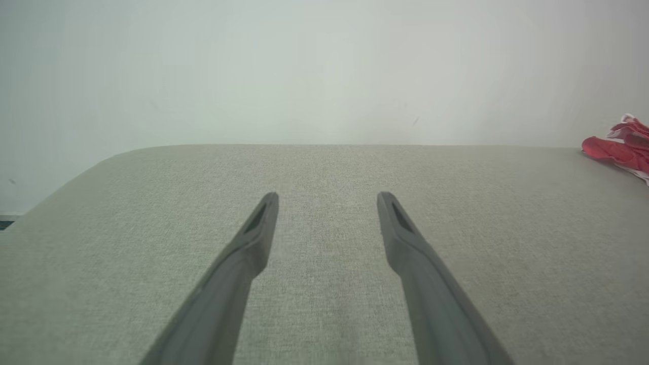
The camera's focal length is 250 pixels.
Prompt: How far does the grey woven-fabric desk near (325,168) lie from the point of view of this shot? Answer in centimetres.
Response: 33.7 centimetres

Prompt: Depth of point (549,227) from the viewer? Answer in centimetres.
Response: 24.6 centimetres

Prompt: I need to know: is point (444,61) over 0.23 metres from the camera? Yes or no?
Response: Yes

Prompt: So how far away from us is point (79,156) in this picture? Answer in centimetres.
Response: 58.2 centimetres

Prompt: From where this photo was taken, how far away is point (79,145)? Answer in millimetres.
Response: 568 millimetres

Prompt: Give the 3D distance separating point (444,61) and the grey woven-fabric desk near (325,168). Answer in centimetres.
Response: 41.7 centimetres

